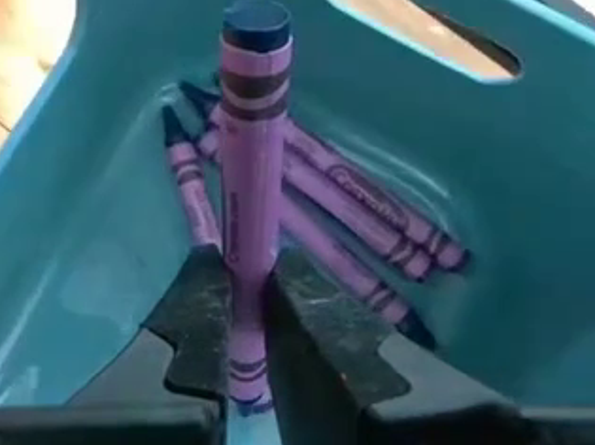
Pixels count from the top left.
- the purple crayon at [255, 166] depth estimate: 8.6cm
- pixel [418, 253] camera distance: 18.5cm
- pixel [397, 127] depth: 17.6cm
- pixel [393, 302] z distance from camera: 18.2cm
- pixel [161, 25]-to-pixel [376, 144] depth gap: 3.3cm
- pixel [454, 351] depth estimate: 18.5cm
- distance camera to pixel [104, 242]: 17.6cm
